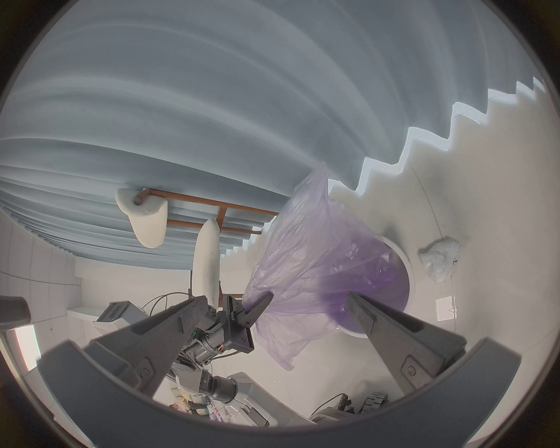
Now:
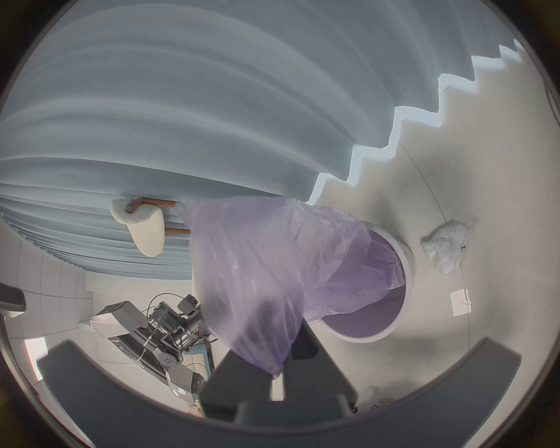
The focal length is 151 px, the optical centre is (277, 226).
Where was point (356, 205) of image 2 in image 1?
[361, 213]
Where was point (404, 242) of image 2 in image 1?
[404, 251]
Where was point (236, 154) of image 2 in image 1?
[253, 154]
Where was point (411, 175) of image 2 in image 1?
[415, 192]
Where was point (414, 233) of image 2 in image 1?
[413, 245]
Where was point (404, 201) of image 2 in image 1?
[406, 215]
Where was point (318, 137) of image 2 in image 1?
[335, 147]
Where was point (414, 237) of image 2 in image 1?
[412, 248]
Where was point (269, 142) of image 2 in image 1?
[293, 149]
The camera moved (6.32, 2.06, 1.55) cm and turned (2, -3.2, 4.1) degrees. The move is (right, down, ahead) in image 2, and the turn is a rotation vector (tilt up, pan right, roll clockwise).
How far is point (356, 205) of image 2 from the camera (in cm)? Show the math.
Same point in image 1: (361, 213)
Lens distortion: too large to triangulate
Depth by eye: about 49.1 cm
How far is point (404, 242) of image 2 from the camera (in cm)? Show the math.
Same point in image 1: (404, 251)
Lens distortion: too large to triangulate
Depth by eye: about 34.6 cm
